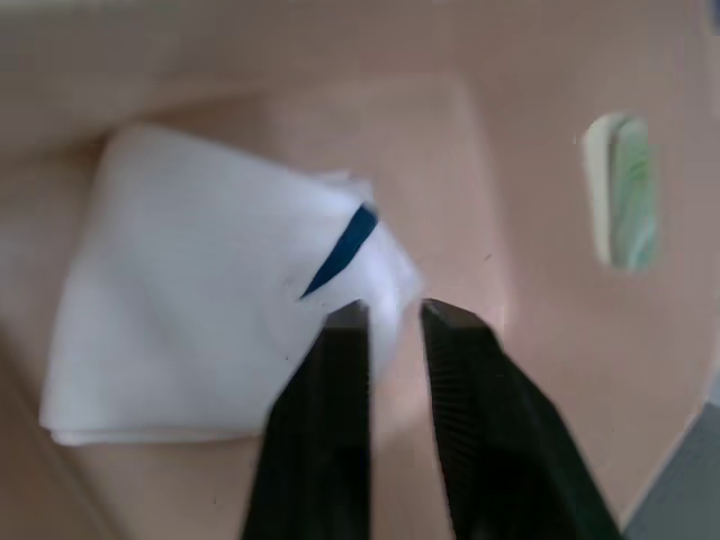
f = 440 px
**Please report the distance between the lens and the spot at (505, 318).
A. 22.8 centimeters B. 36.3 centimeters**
A

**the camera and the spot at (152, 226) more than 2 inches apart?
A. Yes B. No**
A

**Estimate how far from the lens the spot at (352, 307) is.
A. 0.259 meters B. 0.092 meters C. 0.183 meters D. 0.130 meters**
B

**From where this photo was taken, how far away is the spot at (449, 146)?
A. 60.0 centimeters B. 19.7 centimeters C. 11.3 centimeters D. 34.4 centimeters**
B

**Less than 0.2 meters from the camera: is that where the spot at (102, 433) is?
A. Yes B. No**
A

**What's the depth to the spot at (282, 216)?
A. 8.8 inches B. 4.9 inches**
B

